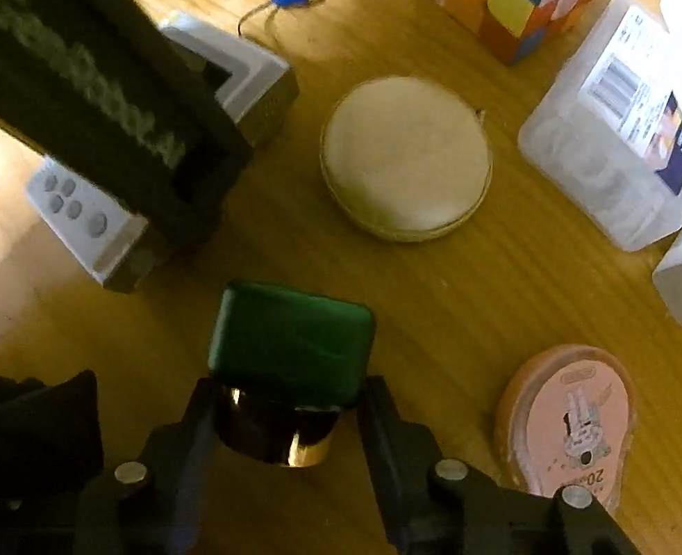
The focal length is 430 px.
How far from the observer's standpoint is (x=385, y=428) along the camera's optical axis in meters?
0.094

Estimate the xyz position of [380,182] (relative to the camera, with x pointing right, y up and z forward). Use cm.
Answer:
(1.1, 2.6, 11.9)

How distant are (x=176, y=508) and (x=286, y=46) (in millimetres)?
150

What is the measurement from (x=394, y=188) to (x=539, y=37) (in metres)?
0.088

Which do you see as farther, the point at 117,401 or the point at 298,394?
the point at 117,401

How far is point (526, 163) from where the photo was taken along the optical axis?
0.134 metres

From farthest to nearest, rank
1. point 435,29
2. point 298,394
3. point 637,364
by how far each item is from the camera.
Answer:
point 435,29 > point 637,364 > point 298,394

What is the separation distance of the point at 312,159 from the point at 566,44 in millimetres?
119

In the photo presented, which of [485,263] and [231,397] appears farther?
[485,263]

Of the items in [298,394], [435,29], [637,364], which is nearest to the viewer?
[298,394]

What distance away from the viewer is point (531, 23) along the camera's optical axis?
0.115 m

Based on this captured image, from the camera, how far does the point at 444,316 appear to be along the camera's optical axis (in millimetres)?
127

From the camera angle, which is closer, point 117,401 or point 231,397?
point 231,397

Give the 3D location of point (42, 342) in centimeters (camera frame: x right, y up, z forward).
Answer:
(-11.0, -2.4, 13.0)

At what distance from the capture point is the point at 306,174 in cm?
13.5

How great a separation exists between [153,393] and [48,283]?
0.060 m

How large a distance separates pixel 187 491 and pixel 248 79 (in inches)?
4.23

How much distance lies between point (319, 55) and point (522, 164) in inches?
3.21

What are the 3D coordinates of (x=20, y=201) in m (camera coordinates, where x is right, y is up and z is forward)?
(-0.130, 0.032, 0.139)

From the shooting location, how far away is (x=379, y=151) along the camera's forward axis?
0.120 meters

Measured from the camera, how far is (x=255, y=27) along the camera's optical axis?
14.5 centimetres

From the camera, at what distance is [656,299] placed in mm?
125

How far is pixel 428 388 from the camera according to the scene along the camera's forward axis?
0.408 feet
